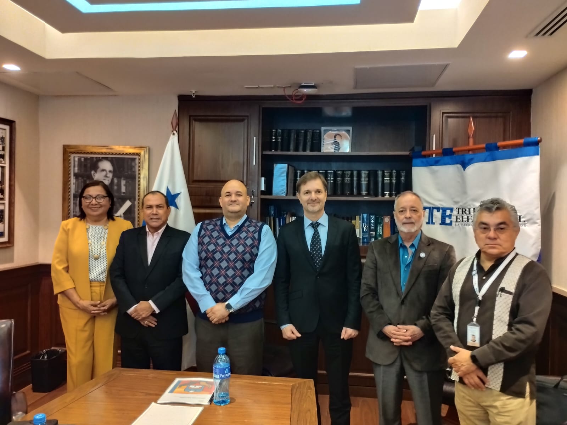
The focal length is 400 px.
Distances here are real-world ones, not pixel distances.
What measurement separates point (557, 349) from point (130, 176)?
3452mm

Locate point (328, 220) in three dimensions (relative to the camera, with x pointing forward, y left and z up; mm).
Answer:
(2273, -257, -48)

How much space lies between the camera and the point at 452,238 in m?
2.81

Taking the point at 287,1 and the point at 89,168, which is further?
the point at 89,168

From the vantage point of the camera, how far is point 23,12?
2355 millimetres

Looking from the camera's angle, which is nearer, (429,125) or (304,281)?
(304,281)

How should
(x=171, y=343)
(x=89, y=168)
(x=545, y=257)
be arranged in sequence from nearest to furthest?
1. (x=171, y=343)
2. (x=545, y=257)
3. (x=89, y=168)

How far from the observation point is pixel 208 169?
3377mm

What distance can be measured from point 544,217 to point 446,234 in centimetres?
70

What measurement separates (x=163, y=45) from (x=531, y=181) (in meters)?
2.42

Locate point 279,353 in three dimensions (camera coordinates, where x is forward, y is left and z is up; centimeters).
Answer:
(311, 3, -111)

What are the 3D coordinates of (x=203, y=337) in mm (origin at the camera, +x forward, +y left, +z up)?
(2240, 454, -708)

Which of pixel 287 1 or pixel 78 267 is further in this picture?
pixel 78 267

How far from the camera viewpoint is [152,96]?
3.44 m

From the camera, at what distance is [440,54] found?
2371 millimetres

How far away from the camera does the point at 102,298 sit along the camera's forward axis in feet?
8.32

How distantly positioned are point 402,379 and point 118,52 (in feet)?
8.34

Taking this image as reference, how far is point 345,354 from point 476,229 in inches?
39.2

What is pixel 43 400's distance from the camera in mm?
2973

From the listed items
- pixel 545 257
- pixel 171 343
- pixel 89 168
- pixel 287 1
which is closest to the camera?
pixel 287 1

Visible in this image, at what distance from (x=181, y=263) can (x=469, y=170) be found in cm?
202

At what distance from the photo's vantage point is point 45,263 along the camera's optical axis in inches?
139

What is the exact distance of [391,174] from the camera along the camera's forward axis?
335cm
